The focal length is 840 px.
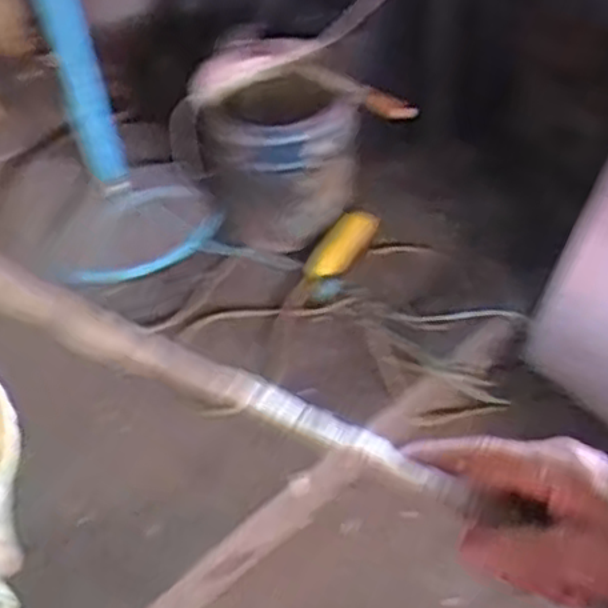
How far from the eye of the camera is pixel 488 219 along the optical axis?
166.1cm

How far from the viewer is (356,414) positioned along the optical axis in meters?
1.59

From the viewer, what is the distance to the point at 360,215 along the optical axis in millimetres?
1638

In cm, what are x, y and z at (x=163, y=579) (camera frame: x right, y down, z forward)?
(-21.3, 41.6, 130.8)

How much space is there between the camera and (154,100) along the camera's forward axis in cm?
194.5

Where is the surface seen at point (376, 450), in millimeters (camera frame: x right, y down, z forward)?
(32, 64, 372)

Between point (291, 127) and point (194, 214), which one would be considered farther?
point (194, 214)

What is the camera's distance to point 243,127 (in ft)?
4.88

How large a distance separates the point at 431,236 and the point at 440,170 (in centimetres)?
13.6

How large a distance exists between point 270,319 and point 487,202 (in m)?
0.50

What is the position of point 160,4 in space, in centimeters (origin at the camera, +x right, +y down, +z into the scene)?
(-30.0, -62.6, 173.5)

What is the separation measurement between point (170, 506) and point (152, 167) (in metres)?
0.68

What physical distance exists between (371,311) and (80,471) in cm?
56.7

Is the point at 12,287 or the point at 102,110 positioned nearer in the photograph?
the point at 12,287

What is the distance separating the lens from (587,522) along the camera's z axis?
362 millimetres

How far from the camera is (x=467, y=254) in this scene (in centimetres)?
168.8

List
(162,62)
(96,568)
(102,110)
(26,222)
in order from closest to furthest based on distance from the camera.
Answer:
(96,568), (102,110), (162,62), (26,222)

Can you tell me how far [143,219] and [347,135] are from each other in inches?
19.64

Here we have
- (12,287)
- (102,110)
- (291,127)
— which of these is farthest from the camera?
(102,110)

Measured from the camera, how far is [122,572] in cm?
129.6

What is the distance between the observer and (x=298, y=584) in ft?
4.32

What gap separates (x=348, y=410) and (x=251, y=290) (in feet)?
1.16
